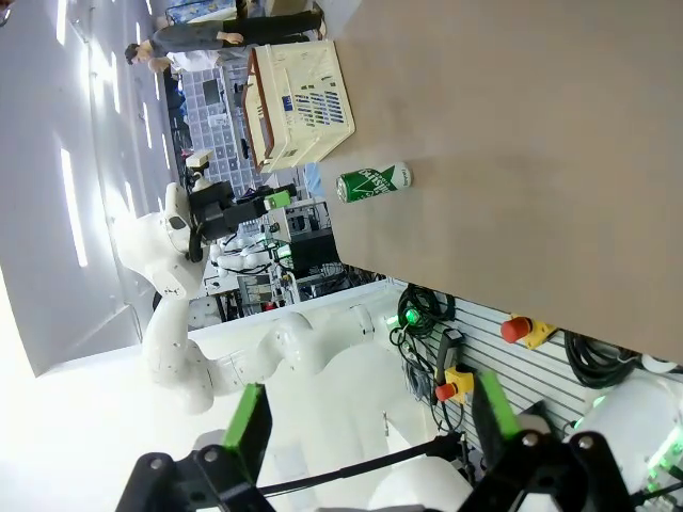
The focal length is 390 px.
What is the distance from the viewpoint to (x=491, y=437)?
4.39 inches

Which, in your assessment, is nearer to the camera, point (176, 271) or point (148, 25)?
point (176, 271)

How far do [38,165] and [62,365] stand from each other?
57.77 inches

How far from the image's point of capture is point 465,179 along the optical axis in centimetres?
51.3

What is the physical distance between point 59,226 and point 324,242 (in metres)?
2.122

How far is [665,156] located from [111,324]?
3.708 meters

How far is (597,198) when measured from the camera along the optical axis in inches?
12.23

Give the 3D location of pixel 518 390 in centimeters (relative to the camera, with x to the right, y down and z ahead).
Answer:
(33.7, 24.7, 68.1)

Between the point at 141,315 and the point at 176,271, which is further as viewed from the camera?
the point at 141,315

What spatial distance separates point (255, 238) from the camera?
12.105 feet

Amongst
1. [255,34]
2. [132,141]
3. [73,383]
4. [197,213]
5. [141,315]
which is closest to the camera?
[197,213]

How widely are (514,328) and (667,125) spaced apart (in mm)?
391

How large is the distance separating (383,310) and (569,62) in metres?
0.876

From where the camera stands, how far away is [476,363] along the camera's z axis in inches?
32.69

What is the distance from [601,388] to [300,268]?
104.04 inches

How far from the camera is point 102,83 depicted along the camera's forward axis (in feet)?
12.048

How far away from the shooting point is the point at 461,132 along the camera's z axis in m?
0.489

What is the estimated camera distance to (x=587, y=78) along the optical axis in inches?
10.76

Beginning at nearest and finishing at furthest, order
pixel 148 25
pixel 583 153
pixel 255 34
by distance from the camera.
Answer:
pixel 583 153, pixel 255 34, pixel 148 25

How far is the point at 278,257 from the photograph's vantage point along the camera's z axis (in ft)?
10.056

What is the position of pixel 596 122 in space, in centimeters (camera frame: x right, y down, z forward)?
(22.6, -13.0, 28.3)

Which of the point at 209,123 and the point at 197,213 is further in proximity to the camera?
the point at 209,123

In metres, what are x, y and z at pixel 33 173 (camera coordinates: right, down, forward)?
(-2.187, -0.642, 2.025)
